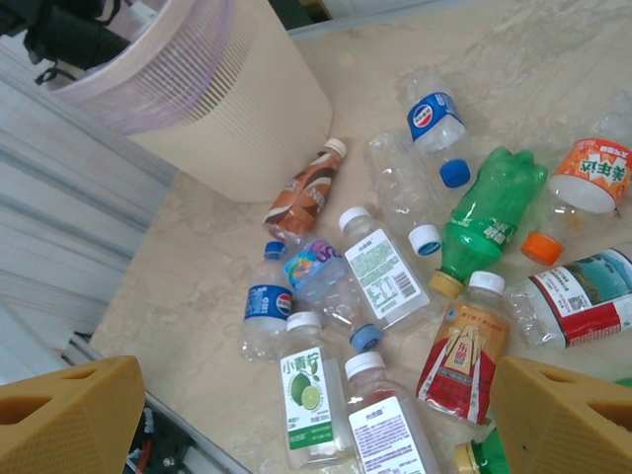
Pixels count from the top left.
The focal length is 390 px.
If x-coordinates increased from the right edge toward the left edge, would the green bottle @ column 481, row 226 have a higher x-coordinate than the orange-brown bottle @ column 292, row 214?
No.
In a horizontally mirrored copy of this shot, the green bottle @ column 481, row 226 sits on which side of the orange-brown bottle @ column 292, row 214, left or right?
Left.
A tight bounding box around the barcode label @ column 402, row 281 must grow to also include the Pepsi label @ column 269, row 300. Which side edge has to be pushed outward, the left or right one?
Left.
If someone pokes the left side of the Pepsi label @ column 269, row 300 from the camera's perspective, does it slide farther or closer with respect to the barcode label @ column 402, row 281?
Closer.
